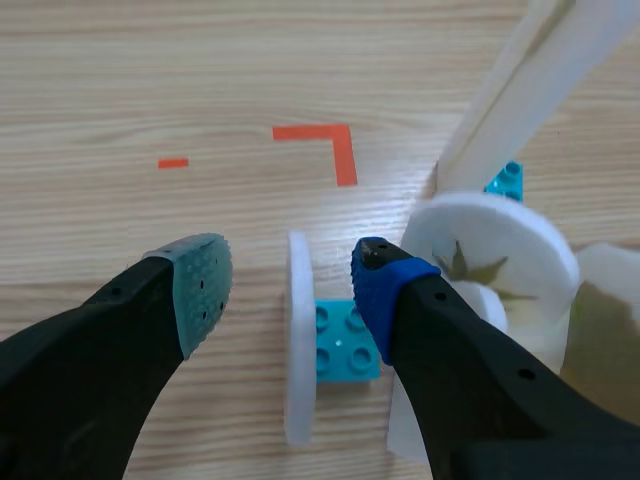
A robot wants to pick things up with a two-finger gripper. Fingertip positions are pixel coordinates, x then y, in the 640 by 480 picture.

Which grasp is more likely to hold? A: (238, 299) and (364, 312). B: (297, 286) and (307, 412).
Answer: A

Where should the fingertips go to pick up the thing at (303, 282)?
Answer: [[262, 320], [340, 319]]

